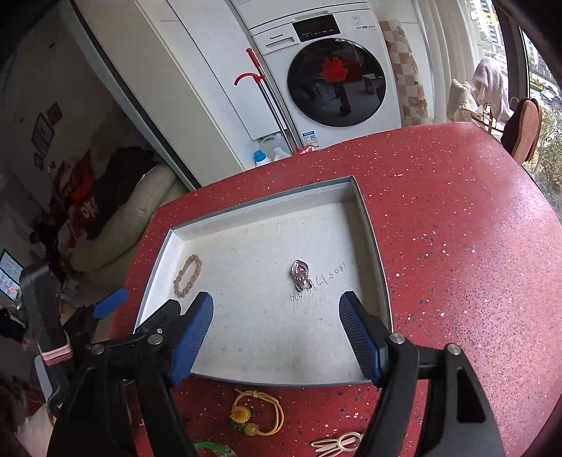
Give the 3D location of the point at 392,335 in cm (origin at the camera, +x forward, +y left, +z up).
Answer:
(7.0, -4.7, -3.8)

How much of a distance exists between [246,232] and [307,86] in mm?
943

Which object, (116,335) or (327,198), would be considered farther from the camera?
(116,335)

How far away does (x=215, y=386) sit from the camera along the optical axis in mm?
182

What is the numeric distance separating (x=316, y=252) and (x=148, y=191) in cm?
91.6

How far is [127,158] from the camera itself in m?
1.01

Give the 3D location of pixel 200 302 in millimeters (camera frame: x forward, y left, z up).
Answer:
(102, 38, -31)

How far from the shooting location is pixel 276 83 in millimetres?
848

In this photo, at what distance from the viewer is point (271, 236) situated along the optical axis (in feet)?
0.89

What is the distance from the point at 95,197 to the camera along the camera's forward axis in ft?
3.07

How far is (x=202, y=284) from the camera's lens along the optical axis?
270 millimetres

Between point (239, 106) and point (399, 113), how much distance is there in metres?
0.88

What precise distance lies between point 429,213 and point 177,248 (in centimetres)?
36.7

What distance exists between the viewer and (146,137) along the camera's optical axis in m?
0.84

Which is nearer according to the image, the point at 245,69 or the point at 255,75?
the point at 255,75

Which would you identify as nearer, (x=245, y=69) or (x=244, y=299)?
(x=244, y=299)

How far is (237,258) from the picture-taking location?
27.3 cm

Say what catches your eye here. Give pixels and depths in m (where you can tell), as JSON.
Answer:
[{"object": "silver heart pendant", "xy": [300, 273], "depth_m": 0.215}, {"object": "sunflower charm", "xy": [240, 414], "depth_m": 0.148}, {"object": "tan braided bracelet", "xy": [188, 274]}, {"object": "shallow white tray", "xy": [379, 281], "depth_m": 0.163}, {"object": "beige hair clip", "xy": [337, 443]}]
